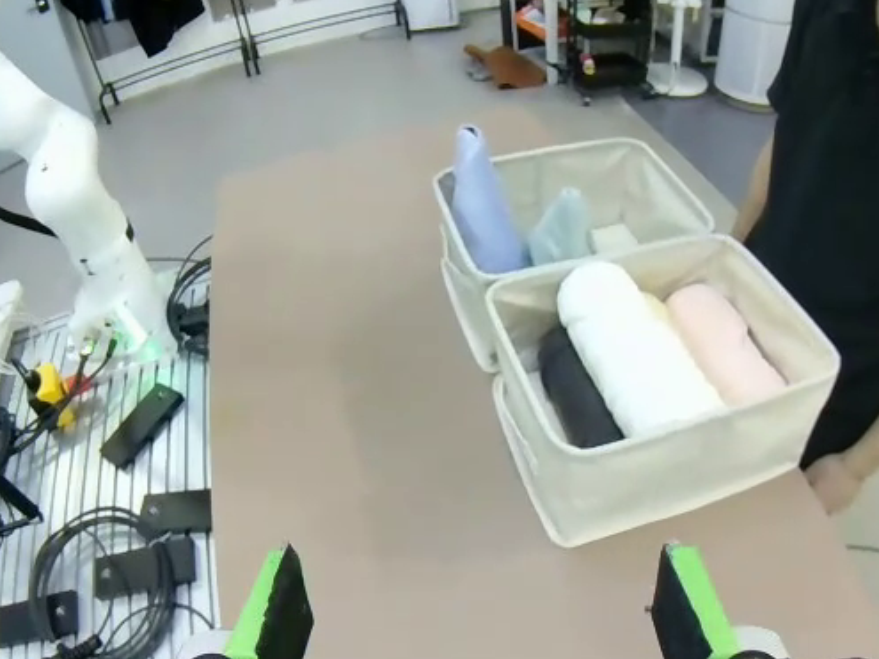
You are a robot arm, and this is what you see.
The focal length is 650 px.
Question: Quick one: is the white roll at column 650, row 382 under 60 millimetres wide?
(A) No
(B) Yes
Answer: (A) No

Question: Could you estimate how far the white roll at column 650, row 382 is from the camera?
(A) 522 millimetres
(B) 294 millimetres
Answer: (A) 522 millimetres

